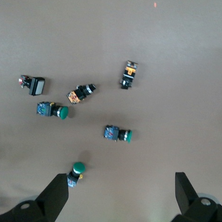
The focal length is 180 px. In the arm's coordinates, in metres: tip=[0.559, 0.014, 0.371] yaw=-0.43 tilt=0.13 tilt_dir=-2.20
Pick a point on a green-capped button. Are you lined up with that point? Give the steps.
Green-capped button: at (77, 171)
Where the gripper would land: (132, 99)
Offset right in the image ≈ -0.168 m
Offset up in the image ≈ -0.214 m
Image right, in the arm's axes = (cos(yaw), sin(yaw)) = (cos(-0.43), sin(-0.43)) = (0.909, -0.417)
Image up, in the arm's axes = (-sin(yaw), cos(yaw)) = (0.417, 0.909)
Move = offset right · image right + offset up · image up = -0.168 · (0.909, -0.417) + (-0.214) · (0.417, 0.909) = (-0.242, -0.124) m
New position = tip + move = (0.559, 0.014) + (-0.242, -0.124) = (0.317, -0.110) m
Length of the move = √((-0.242)² + (-0.124)²) = 0.272 m
Lined up (within 0.02 m)? 0.272 ≥ 0.02, so no
